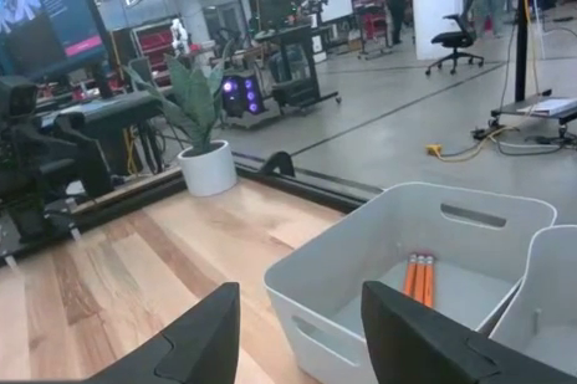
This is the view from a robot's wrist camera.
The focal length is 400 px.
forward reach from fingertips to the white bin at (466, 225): 235 mm.
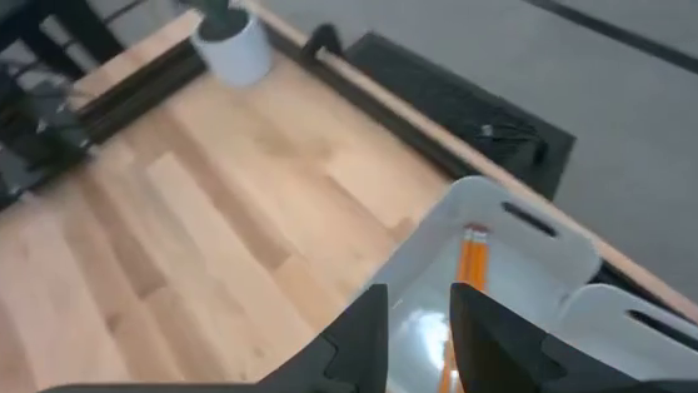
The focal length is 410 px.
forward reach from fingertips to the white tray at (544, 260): 257 mm.
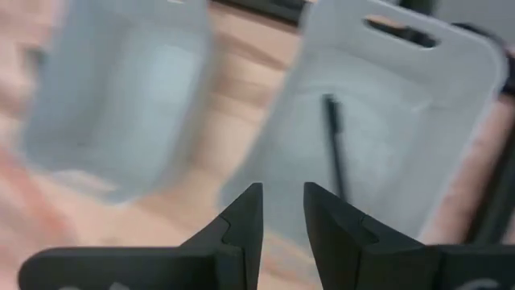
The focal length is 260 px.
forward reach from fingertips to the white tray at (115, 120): 209 mm.
